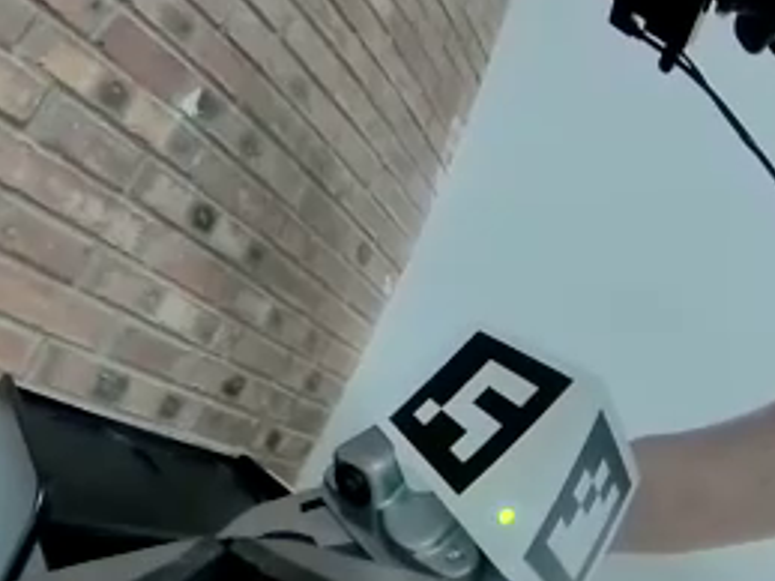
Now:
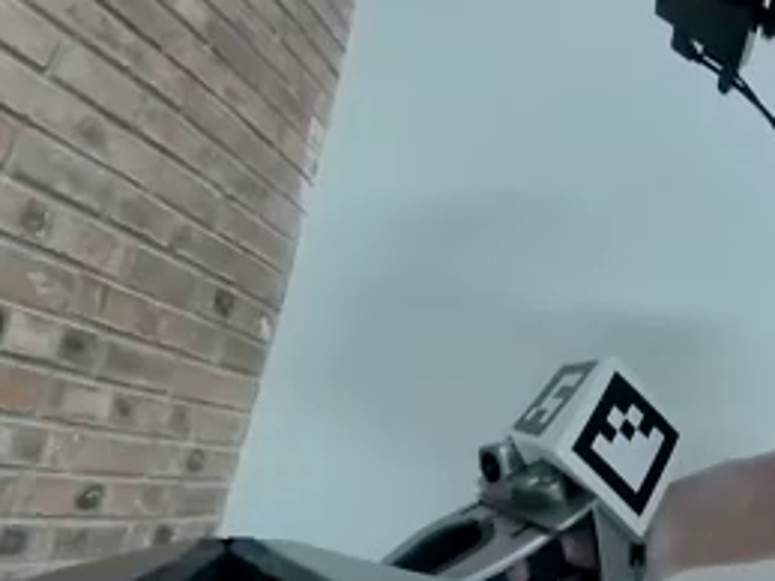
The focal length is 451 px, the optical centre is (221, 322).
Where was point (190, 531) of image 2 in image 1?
[293, 445]
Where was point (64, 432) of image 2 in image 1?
[231, 325]
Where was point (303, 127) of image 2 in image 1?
[447, 120]
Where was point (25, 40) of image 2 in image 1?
[267, 5]
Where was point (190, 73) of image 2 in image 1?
[373, 57]
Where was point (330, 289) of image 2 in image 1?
[449, 261]
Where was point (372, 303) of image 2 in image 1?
[484, 279]
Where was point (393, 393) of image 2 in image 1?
hidden
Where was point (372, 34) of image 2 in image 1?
[515, 52]
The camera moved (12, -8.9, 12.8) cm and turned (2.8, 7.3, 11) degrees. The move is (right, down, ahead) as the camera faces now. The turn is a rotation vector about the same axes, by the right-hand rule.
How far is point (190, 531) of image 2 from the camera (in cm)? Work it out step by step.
Same point in image 1: (293, 445)
Lens distortion: too large to triangulate
Estimated depth ≈ 66.3 cm
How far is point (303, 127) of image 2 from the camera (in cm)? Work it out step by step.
Same point in image 1: (447, 120)
Lens distortion: too large to triangulate
Estimated depth ≈ 74.0 cm
